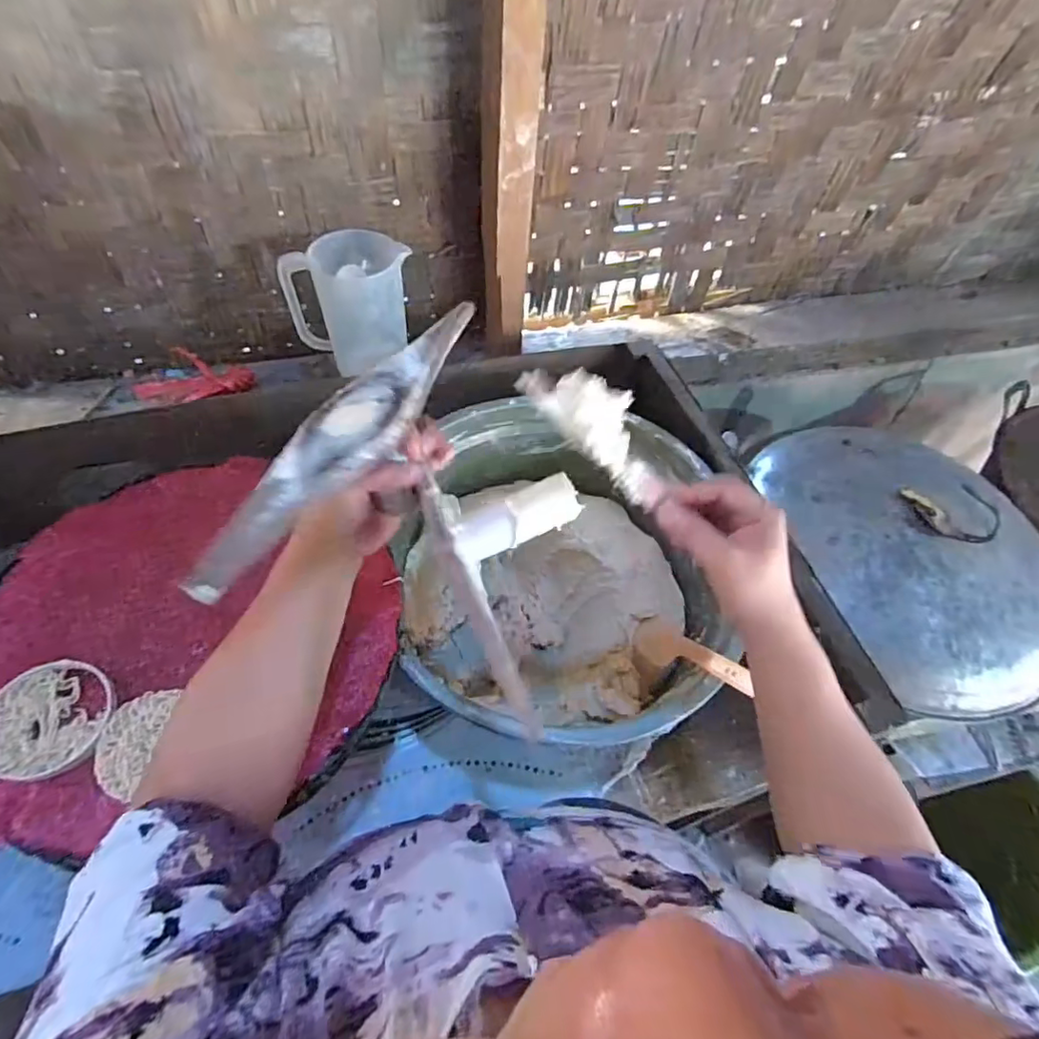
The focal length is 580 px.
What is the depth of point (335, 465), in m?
0.34
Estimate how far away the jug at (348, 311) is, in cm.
75.8
